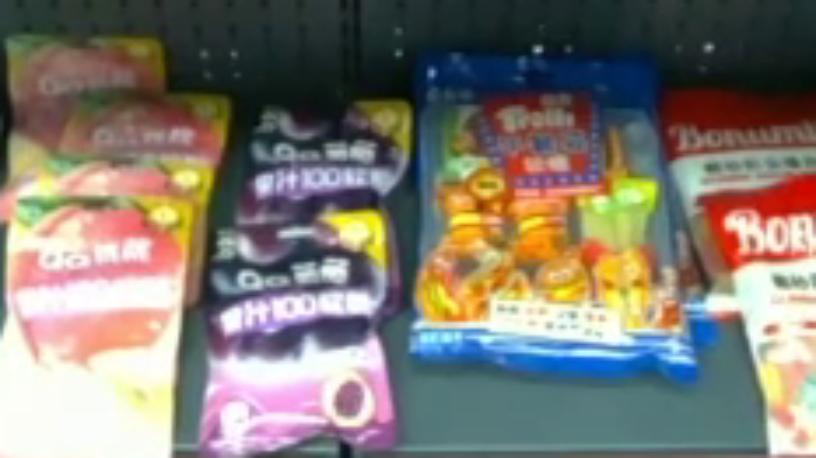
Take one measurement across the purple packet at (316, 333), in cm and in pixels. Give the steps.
Real size ~ 9.5 cm
Opposite edges: (212, 335), (377, 332)
Size in pixels = sqrt((377 - 212)**2 + (335 - 332)**2) = 165 px
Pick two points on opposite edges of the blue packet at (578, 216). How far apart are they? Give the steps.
Real size ~ 14.5 cm
Opposite edges: (425, 212), (666, 219)
Size in pixels = sqrt((666 - 425)**2 + (219 - 212)**2) = 241 px
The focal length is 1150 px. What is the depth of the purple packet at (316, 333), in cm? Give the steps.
Depth = focal length * real size / size in pixels = 1150 * 9.5 / 165 = 66.2 cm
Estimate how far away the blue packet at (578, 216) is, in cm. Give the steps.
Depth = focal length * real size / size in pixels = 1150 * 14.5 / 241 = 69.2 cm
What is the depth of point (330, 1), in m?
0.780
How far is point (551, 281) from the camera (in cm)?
66.3
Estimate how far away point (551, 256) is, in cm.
67.4
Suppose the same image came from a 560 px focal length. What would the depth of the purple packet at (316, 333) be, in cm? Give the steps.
Depth = focal length * real size / size in pixels = 560 * 9.5 / 165 = 32.2 cm
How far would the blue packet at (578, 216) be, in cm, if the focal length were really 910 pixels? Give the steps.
Depth = focal length * real size / size in pixels = 910 * 14.5 / 241 = 54.8 cm
